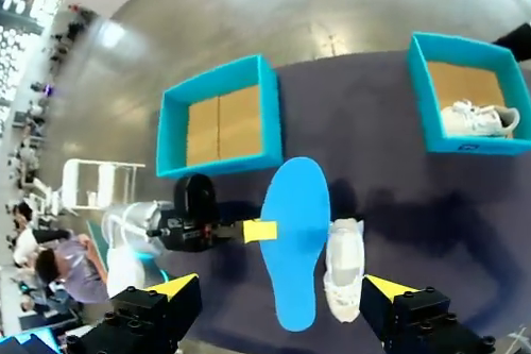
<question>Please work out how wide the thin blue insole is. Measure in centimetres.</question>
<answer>approximately 8.1 centimetres</answer>
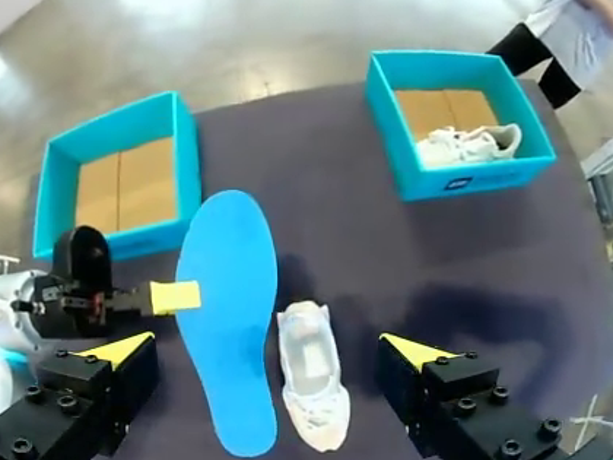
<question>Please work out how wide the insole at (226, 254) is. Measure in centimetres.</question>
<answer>approximately 7.7 centimetres</answer>
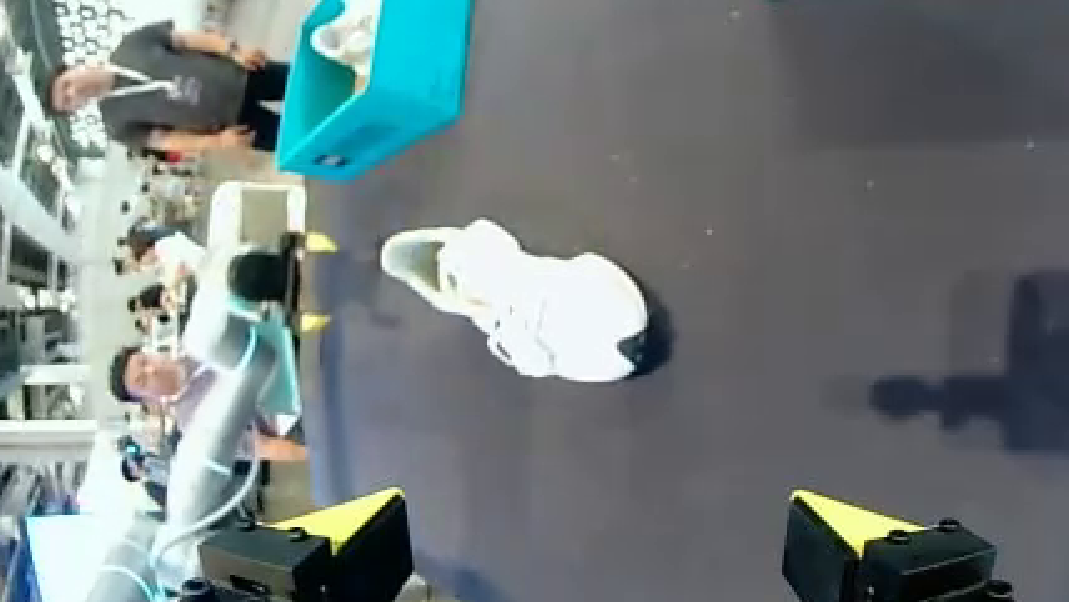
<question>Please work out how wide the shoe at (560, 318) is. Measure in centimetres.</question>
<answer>approximately 9.2 centimetres</answer>
